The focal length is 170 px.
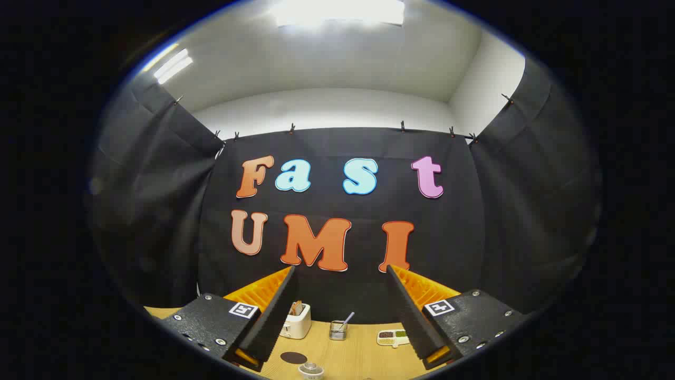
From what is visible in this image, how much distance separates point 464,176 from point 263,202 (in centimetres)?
118.6

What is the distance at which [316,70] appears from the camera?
1573 millimetres

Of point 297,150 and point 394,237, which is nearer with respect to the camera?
point 394,237

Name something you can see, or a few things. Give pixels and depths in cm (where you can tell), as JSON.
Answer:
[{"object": "small metal holder", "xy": [338, 330]}, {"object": "white toaster", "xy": [296, 322], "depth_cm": 47.7}, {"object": "clear glass cup", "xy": [311, 370]}, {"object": "wooden table", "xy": [358, 353]}, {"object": "dark round coaster", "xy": [293, 358]}, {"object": "white dish", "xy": [392, 338]}]

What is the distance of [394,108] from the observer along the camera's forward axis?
1706 mm

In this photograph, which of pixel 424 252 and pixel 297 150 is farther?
pixel 297 150

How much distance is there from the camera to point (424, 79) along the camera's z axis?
4.848ft

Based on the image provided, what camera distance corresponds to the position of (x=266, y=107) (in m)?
1.859

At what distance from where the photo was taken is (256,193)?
95.4cm

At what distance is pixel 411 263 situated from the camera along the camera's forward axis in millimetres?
700

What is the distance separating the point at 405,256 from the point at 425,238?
0.135 metres

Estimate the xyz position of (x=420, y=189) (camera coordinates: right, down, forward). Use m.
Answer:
(0.400, -0.042, 0.823)

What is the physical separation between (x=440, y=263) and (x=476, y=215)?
366 millimetres

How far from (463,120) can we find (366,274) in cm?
216.0

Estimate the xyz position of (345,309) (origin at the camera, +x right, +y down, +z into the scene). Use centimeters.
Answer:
(1.3, 62.3, 66.9)

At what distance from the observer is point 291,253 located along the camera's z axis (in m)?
0.785

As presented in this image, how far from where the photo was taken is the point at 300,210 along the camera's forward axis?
2.836 ft
